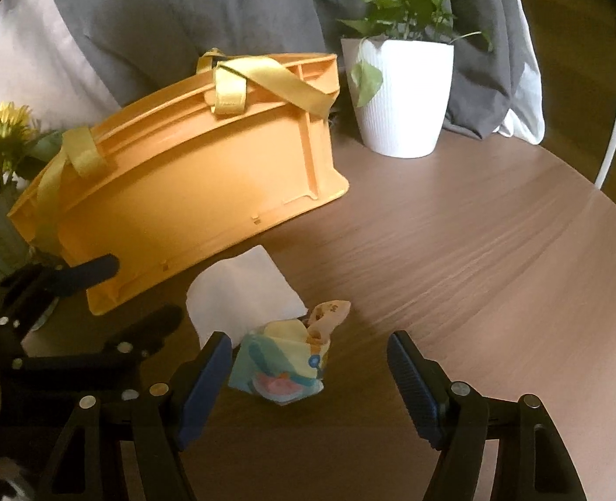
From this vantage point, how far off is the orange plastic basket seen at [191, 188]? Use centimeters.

approximately 19.2 centimeters

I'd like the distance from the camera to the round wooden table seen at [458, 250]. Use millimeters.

approximately 208 millimeters

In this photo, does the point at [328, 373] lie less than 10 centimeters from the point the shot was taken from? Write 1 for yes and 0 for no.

0

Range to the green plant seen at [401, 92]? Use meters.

approximately 0.247 meters

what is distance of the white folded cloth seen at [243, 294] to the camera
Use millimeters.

approximately 193 millimeters

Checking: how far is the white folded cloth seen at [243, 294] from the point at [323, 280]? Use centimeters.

approximately 6.1 centimeters

